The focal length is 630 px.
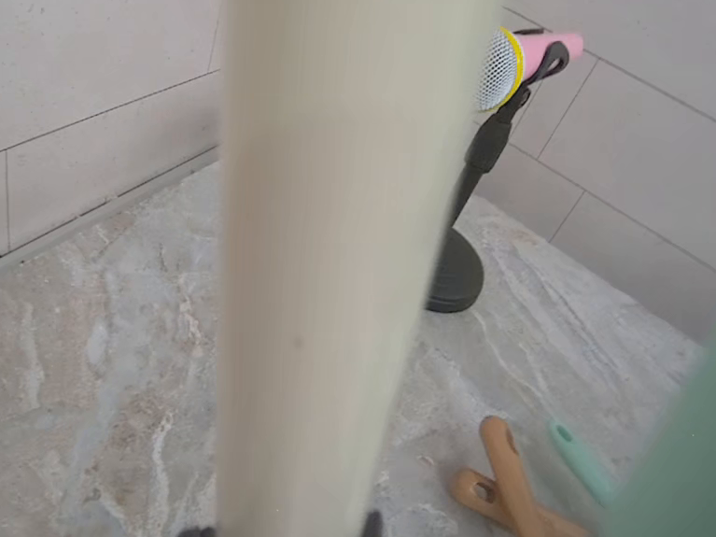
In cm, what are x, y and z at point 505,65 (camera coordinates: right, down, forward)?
(8.6, -11.6, 38.0)

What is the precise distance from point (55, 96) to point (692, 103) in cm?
57.6

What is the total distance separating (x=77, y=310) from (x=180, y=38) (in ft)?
0.723

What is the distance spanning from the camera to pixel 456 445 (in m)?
0.466

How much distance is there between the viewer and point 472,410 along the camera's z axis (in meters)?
0.493

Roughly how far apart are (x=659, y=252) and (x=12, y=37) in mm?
645

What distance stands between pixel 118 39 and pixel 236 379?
436 mm

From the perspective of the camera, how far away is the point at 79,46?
0.400 meters

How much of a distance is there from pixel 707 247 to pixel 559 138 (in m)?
0.176

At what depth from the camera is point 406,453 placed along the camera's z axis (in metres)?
0.444

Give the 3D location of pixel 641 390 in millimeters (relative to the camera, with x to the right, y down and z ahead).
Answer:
(237, 94, 580)

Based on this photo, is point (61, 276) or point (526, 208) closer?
point (61, 276)

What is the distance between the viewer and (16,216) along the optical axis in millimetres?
436

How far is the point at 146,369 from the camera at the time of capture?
40.7 centimetres

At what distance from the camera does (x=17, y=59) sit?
0.363m

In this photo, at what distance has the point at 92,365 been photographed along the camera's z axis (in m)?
0.393

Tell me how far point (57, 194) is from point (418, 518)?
0.340 meters

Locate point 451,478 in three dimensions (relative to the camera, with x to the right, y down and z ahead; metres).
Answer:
(0.059, 0.129, 0.447)

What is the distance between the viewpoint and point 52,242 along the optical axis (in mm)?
444
